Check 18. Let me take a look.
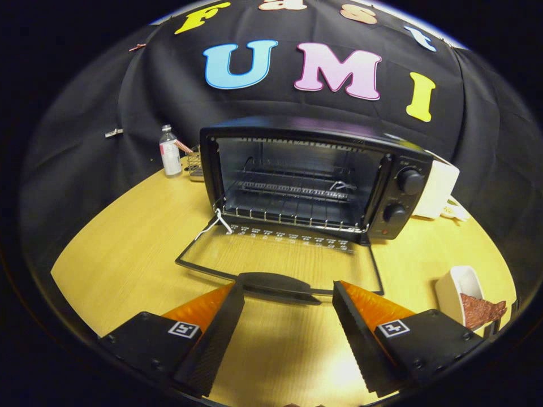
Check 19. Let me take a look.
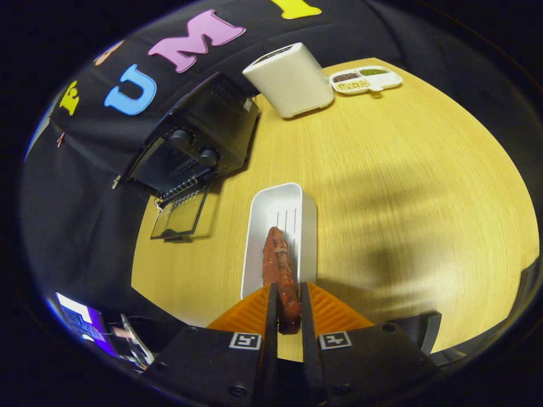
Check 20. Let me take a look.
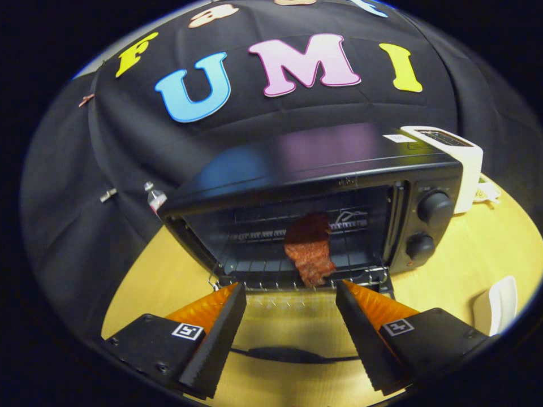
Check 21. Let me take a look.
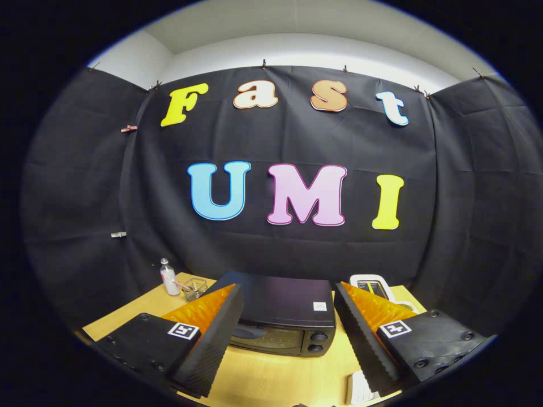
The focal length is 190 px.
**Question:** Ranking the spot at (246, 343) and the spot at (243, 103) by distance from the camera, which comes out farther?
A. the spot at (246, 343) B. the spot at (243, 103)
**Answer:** B.

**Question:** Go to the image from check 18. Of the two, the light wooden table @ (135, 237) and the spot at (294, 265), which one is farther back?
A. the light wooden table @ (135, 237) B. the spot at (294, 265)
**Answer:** A.

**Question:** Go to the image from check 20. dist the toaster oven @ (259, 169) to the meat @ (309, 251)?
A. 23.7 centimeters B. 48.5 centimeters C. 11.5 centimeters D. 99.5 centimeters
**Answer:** C.

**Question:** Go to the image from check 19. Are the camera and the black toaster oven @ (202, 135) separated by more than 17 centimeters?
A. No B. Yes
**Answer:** B.

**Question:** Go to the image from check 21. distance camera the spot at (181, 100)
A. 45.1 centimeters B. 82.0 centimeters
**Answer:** B.

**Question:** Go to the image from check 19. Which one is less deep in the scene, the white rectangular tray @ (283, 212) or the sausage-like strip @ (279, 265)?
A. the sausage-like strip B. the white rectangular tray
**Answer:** A.

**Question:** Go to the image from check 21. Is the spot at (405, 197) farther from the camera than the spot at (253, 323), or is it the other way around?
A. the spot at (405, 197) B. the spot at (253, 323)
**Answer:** A.

